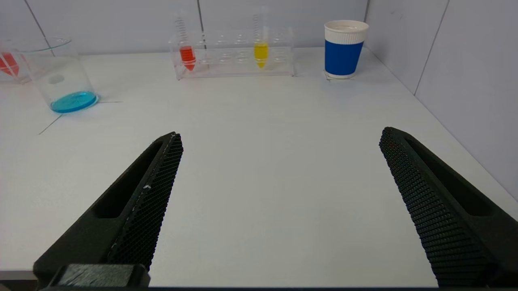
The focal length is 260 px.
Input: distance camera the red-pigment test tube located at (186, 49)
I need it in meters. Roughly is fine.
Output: 0.51
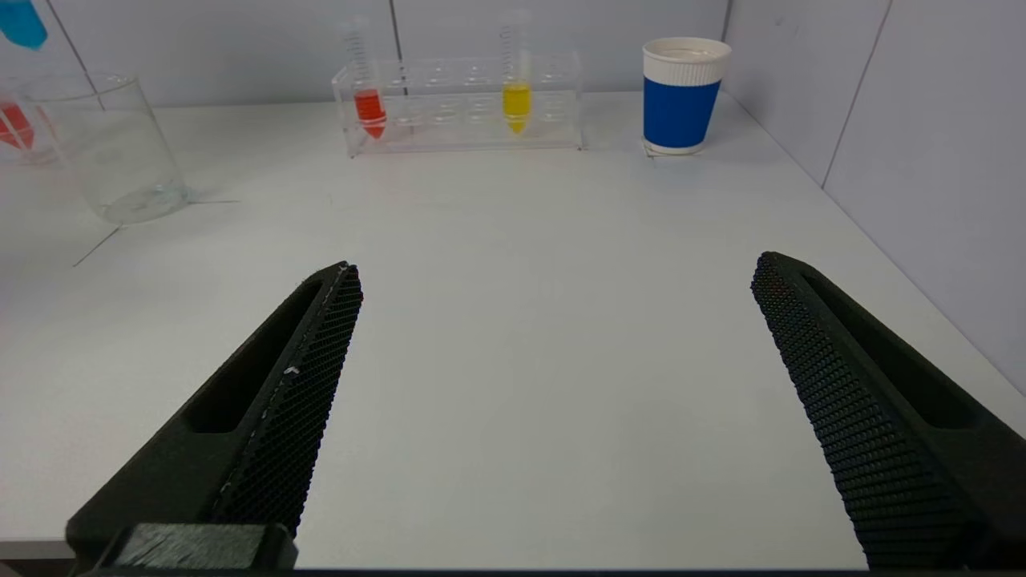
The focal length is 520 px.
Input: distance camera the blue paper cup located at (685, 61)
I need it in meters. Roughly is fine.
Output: 0.44
